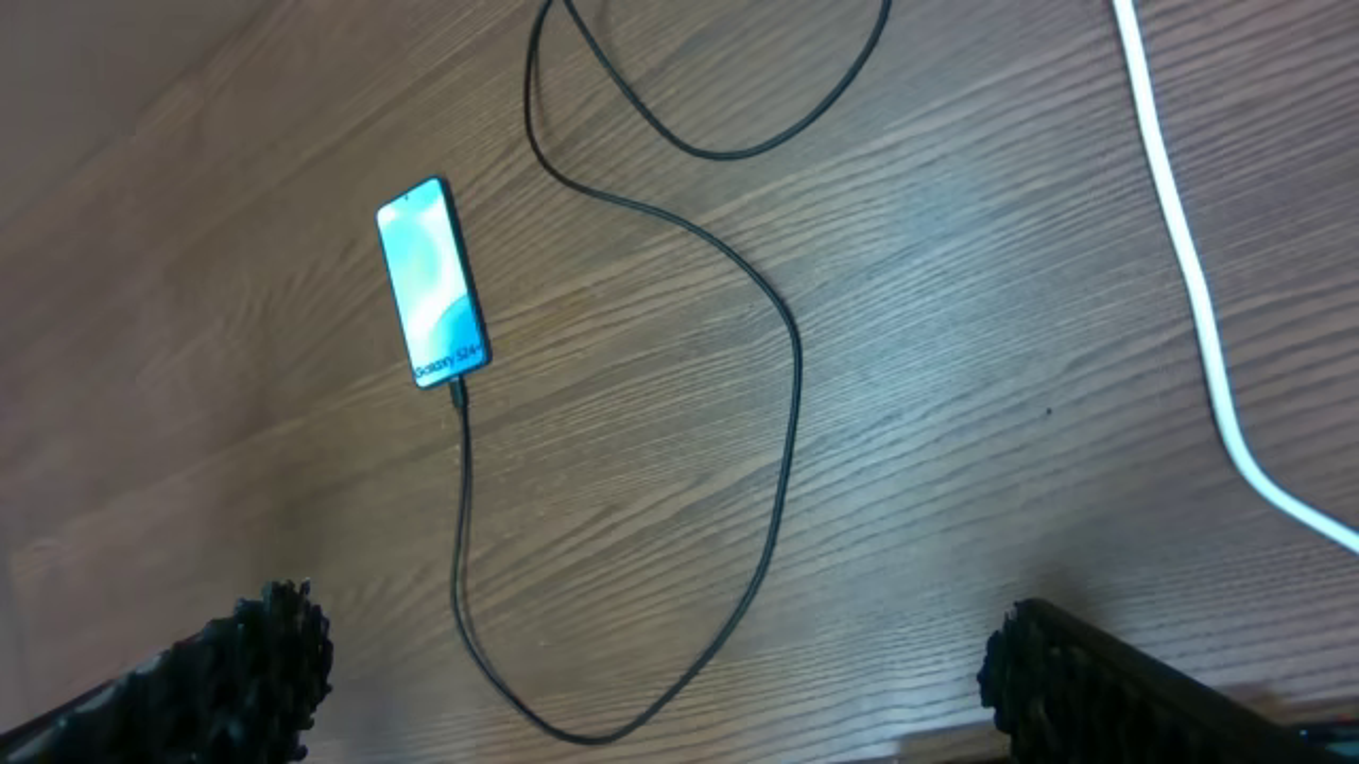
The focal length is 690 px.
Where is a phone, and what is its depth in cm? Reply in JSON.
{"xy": [417, 219], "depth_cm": 55.3}
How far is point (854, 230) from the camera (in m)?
0.42
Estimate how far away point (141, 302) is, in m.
0.72
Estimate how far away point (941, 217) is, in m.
0.40
